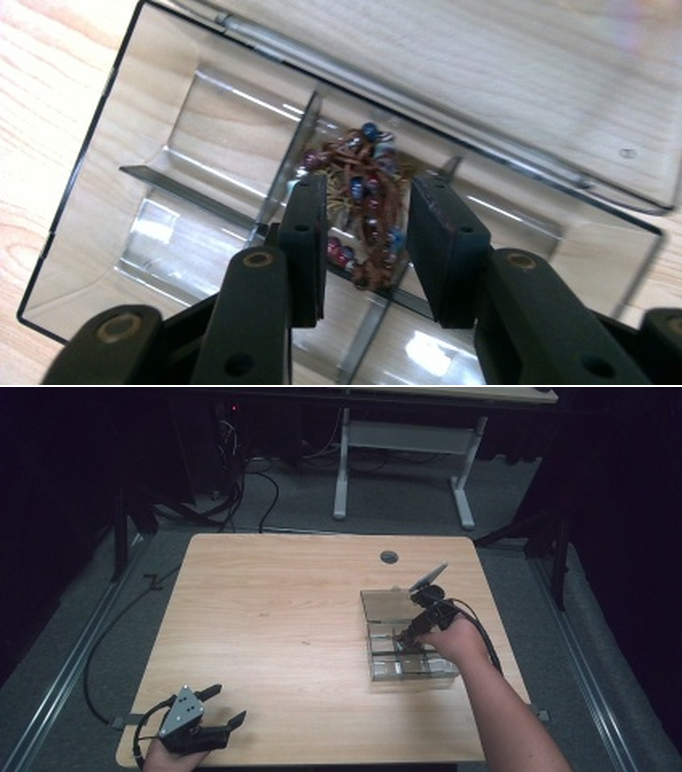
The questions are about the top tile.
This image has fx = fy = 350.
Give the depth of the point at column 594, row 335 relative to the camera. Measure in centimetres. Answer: 5.1 centimetres, roughly.
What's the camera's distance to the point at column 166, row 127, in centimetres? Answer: It's 15.9 centimetres away.
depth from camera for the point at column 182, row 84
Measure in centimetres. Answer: That's 15.7 centimetres.
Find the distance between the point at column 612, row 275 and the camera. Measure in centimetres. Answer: The point at column 612, row 275 sits about 14.7 centimetres away.
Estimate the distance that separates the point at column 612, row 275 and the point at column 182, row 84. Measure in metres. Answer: Straight line: 0.205 metres.
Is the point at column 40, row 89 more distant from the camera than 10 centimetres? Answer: yes
